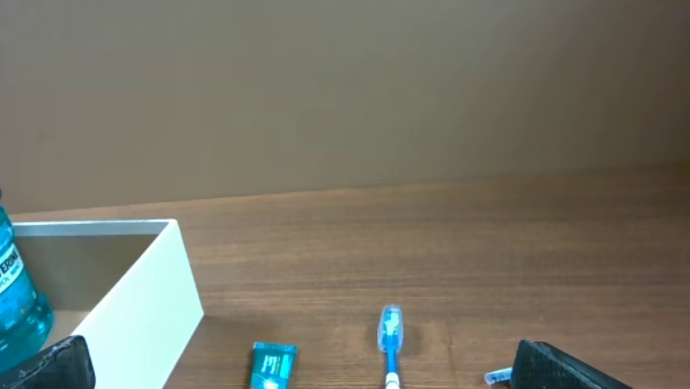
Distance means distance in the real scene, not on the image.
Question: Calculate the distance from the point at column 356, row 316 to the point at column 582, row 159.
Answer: roughly 41.1cm

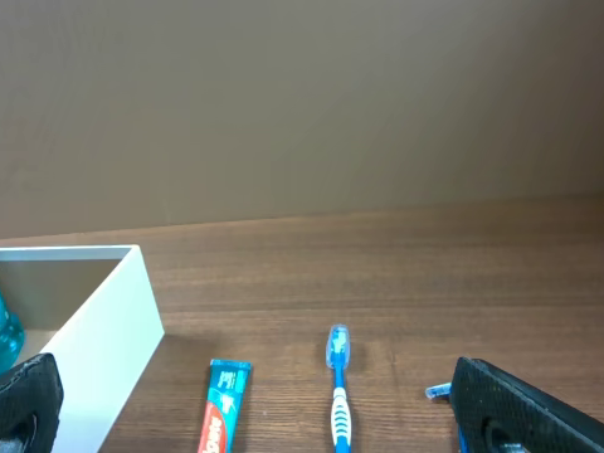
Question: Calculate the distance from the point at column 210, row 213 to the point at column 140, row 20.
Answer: roughly 28.0cm

